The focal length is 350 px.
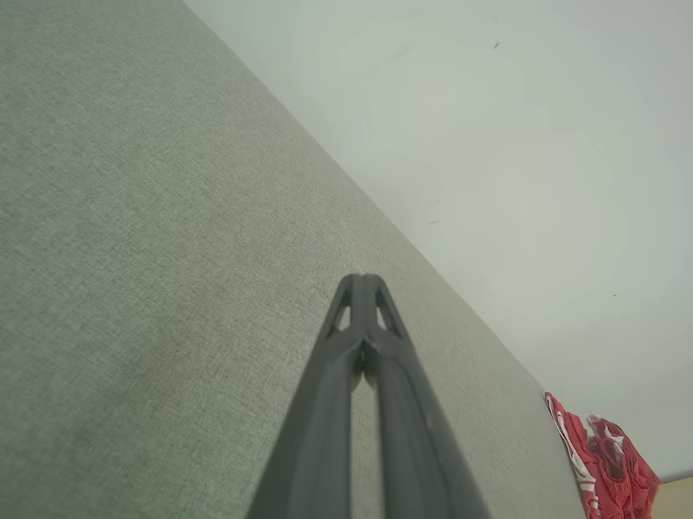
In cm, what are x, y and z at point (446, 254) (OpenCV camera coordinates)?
(20.9, -0.9, 72.9)

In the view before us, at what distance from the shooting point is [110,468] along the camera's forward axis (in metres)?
0.124

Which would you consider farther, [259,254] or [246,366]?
[259,254]

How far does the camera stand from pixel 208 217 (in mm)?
221

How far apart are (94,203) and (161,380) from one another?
9.4 centimetres

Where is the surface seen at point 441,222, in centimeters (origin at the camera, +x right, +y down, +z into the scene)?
(18.7, -7.3, 69.1)

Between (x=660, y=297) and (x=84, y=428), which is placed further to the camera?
(x=660, y=297)

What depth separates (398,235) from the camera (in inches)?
18.14

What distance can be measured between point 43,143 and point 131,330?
0.105 meters

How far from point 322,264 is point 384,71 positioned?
16.51 inches

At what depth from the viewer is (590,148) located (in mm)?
587

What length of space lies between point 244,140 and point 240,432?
0.229 metres

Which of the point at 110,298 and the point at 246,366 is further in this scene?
the point at 246,366

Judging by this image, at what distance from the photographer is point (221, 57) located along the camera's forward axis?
1.220 feet

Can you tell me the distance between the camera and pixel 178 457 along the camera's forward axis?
0.142 metres

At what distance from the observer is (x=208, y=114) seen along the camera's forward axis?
0.928 feet

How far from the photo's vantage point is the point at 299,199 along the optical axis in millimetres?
311

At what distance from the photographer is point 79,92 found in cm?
20.2

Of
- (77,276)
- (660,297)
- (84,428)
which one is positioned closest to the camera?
(84,428)

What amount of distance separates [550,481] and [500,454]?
0.444ft

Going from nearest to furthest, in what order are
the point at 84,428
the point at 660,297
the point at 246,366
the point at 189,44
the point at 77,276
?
the point at 84,428 → the point at 77,276 → the point at 246,366 → the point at 189,44 → the point at 660,297

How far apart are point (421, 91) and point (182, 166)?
18.17 inches

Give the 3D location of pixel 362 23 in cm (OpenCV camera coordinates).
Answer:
(2.4, -35.3, 52.9)
